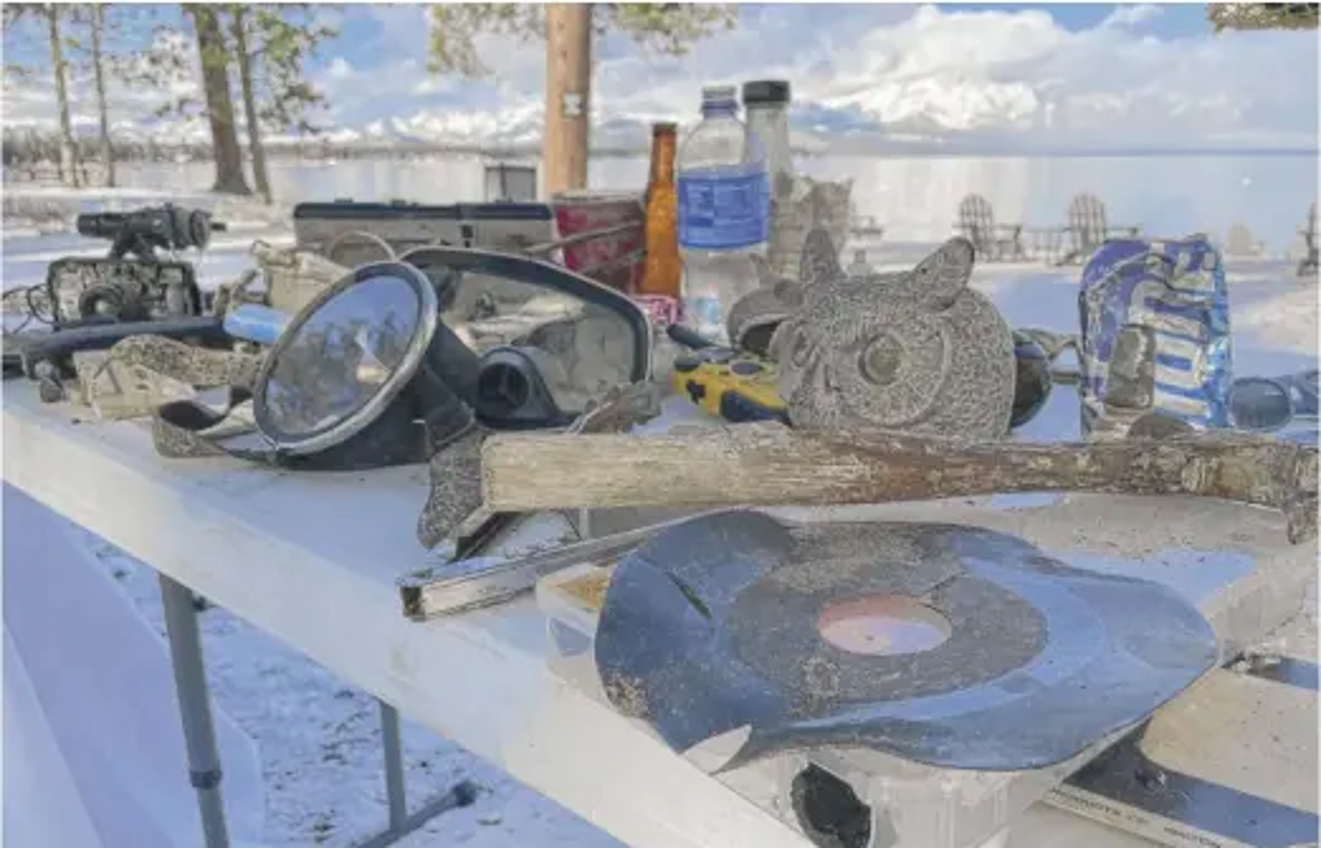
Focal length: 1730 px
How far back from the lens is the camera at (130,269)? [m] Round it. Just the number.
1.51
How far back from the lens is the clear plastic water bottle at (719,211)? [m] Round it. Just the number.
1.35
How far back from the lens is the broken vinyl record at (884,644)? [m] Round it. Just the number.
0.74
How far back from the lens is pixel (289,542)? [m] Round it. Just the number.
0.99
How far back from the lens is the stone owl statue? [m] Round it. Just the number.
0.91
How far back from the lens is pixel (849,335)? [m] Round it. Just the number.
0.92
